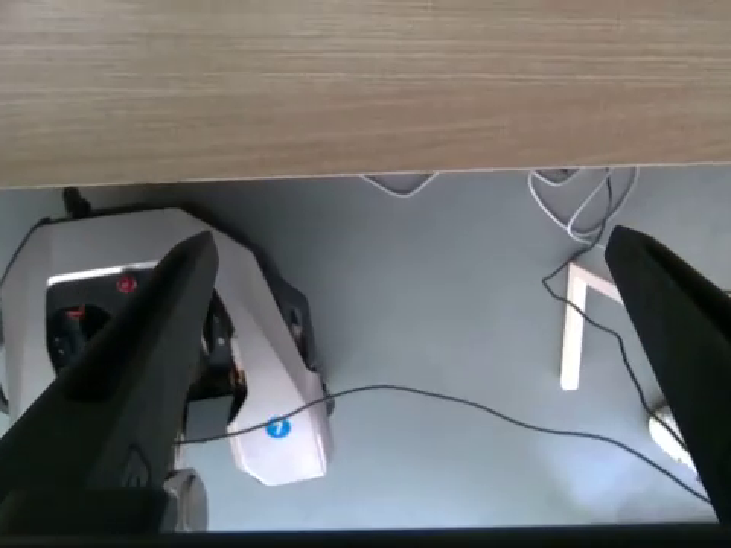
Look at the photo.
Input: Work out how far pixel (710, 134) is from pixel (486, 323). Answer in centimeters. Digits only.
Output: 79.0
Input: Which is the more faraway one, pixel (486, 323) or pixel (305, 44)?
Output: pixel (486, 323)
Input: Say the depth of pixel (389, 28). Answer in centimeters. Digits only.
Output: 34.2
Input: Between pixel (612, 35) and pixel (389, 28), how far is it? Answer in centimeters. Digits only.
Output: 17.0
Input: Compare the depth of pixel (710, 134) and pixel (433, 422); which is closer to the camera?
Output: pixel (710, 134)
Input: Is it pixel (612, 35) or pixel (317, 303) that's closer to the camera?
Output: pixel (612, 35)
